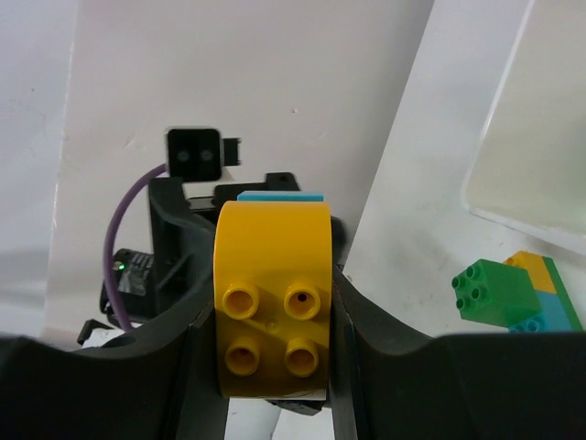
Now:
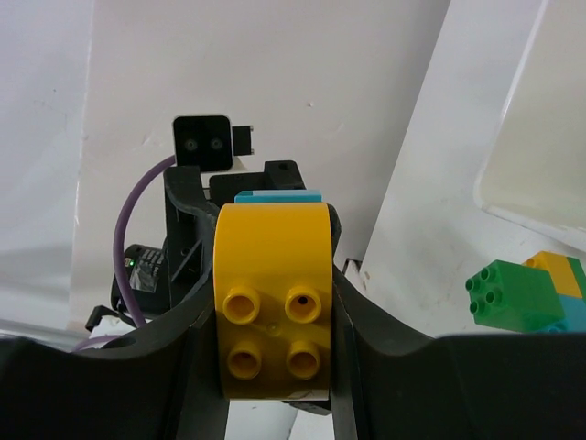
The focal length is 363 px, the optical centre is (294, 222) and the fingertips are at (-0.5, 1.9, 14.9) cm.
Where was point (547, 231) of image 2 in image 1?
[529, 231]
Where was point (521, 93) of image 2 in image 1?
[505, 104]
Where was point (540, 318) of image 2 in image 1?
[520, 312]
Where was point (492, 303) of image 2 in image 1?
[477, 299]
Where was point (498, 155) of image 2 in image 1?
[483, 161]
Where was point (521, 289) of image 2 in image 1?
[503, 286]
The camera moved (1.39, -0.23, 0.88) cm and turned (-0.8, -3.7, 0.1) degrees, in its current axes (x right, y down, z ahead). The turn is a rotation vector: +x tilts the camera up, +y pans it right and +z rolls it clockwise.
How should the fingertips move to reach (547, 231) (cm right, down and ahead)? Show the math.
Same point in image 1: (529, 231)
Lens distortion: small
With the camera's turn undone = (529, 231) rotated by (0.8, 3.7, -0.1) degrees = (564, 226)
Shift in x = 564 - 547 = 17 px
Pixels from centre = 564 - 294 = 270 px
Depth = (focal length * move right - pixels from centre * move ahead) / shift = (363 * 1.39 - 270 * 0.88) / 17 = (504.57 - 237.6) / 17 = 266.97 / 17 = 15.7 cm
Right of the camera ≈ 11.1 cm
Down from the camera ≈ 0.4 cm
From the fingertips = (right, down, depth) - fingertips = (11.1, 0.4, 15.7) - (-0.5, 1.9, 14.9) = (11.6, -1.5, 0.8) cm
Would the fingertips close on that exact spot? no
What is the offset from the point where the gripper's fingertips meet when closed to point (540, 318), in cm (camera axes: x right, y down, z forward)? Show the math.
Same point in image 1: (520, 312)
Lens distortion: small
With the camera's turn undone = (520, 312) rotated by (0.8, 3.7, -0.1) degrees = (553, 310)
Shift in x = 553 - 540 = 13 px
Pixels from centre = 553 - 294 = 259 px
Depth = (focal length * move right - pixels from centre * move ahead) / shift = (363 * 1.39 - 259 * 0.88) / 13 = (504.57 - 227.92) / 13 = 276.65 / 13 = 21.3 cm
Right of the camera ≈ 14.6 cm
Down from the camera ≈ 5.7 cm
From the fingertips = (right, down, depth) - fingertips = (14.6, 5.7, 21.3) - (-0.5, 1.9, 14.9) = (15.1, 3.8, 6.4) cm
Would the fingertips close on that exact spot? no
